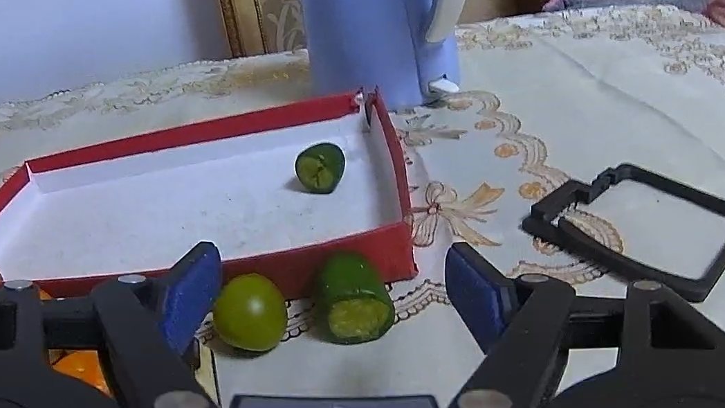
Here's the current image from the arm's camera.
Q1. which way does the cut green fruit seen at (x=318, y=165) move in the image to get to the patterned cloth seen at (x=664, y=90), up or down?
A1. up

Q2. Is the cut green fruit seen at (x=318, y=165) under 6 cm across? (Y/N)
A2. Y

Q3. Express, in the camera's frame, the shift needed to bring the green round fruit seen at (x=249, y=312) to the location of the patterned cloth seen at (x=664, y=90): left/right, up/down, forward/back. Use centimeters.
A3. right 33.7 / up 11.6 / forward 18.3

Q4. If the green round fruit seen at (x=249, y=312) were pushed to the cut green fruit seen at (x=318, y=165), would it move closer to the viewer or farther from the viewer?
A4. farther

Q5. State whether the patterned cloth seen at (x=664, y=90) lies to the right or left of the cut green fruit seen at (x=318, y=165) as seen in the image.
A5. right

